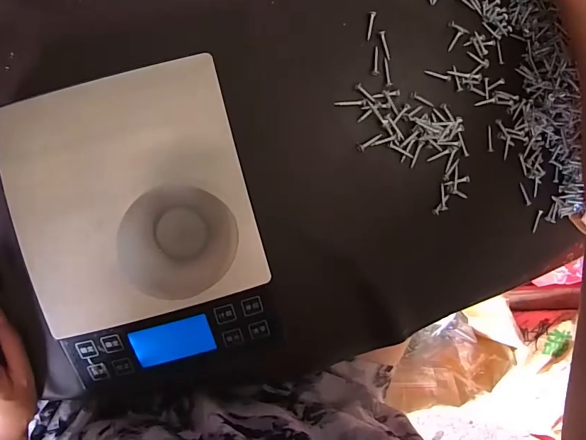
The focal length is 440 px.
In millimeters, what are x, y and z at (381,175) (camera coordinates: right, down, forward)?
(71, -35, 346)

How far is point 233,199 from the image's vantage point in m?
0.278

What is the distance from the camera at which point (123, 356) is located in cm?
29.2

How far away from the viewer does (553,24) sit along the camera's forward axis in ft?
1.177

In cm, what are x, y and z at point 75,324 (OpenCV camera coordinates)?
(-14.3, 7.6, 26.3)

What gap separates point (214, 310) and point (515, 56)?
0.364 metres

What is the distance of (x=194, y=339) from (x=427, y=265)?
0.661 feet

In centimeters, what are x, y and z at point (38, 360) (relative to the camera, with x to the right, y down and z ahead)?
(-19.6, 11.9, 28.9)

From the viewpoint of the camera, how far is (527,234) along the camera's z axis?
0.399 meters

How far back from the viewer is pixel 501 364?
60.0 cm

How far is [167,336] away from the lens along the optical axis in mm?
300

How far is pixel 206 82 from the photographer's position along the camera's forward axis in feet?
0.875

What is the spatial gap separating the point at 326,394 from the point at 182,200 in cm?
25.7

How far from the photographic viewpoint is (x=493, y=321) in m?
0.606

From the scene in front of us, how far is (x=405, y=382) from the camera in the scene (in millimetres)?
584
